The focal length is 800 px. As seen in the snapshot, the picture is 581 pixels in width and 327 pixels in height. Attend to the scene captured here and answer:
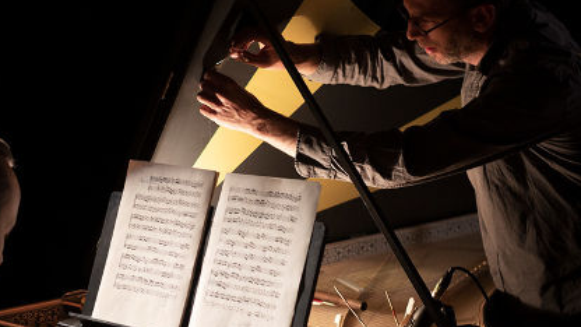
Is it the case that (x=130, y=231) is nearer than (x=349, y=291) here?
Yes

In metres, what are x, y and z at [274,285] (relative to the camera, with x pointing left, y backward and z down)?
(0.04, -1.86, 0.28)

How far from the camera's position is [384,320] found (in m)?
2.78

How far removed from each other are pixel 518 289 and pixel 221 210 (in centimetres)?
92

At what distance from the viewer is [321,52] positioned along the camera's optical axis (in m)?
2.63

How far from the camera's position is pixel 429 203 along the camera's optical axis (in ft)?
9.79

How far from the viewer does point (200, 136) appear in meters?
2.76

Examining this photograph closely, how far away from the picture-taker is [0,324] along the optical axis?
88.2 inches

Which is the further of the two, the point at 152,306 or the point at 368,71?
the point at 368,71

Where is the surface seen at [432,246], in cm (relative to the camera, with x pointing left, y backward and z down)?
(-50, -289, 30)

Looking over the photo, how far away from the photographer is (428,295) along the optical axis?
5.79 feet

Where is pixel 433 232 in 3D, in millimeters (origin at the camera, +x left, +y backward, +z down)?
(-507, -2916, 248)

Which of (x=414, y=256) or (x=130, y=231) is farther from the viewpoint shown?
(x=414, y=256)

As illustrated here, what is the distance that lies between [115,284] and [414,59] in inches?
46.3

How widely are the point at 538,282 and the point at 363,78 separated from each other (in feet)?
2.76

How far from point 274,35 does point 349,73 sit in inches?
22.9

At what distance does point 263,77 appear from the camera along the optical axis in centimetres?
284

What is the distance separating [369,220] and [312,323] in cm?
46

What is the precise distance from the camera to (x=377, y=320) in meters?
2.78

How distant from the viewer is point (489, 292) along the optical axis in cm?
280

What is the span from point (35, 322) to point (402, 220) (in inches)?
53.4
